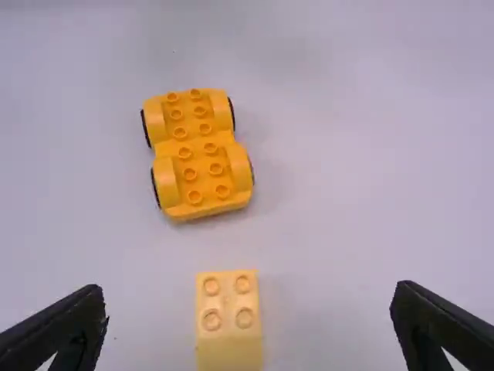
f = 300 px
[request] Identify whether the end effector should move up or down in the wrist image to point at the small block at (230, 317). Answer in JSON.
[reply] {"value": "down"}
[request] What's the lateral misalignment of the small block at (230, 317) relative to the jaws, in centimeters? Answer in JSON. Count right as positive.
[reply] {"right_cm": -0.9}
[request] Compute the depth of the small block at (230, 317) in camera coordinates. Measure in centimeters. Answer in JSON.
[reply] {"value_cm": 14.5}
